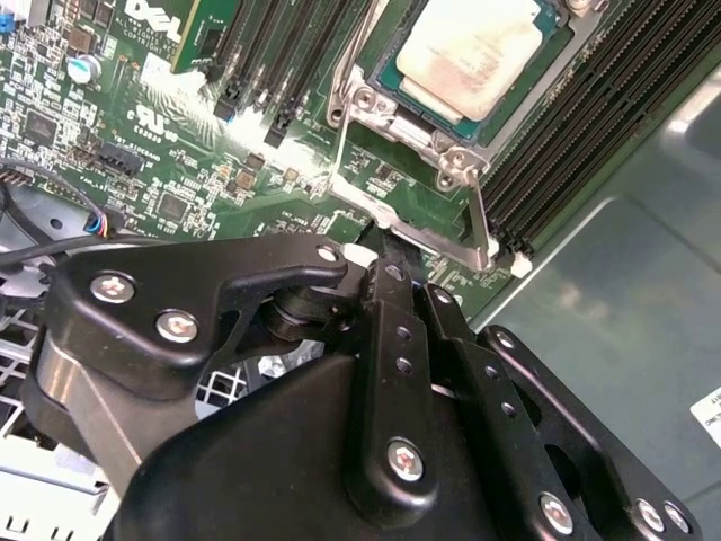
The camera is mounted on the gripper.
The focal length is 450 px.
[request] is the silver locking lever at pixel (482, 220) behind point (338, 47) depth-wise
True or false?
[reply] True
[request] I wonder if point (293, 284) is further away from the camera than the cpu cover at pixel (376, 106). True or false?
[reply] False
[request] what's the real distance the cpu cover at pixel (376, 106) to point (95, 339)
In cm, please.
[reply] 14.1 centimetres
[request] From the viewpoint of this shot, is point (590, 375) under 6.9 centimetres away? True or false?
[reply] False
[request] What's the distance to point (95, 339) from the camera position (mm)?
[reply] 64 millimetres
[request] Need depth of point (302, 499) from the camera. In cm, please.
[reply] 5.7 centimetres
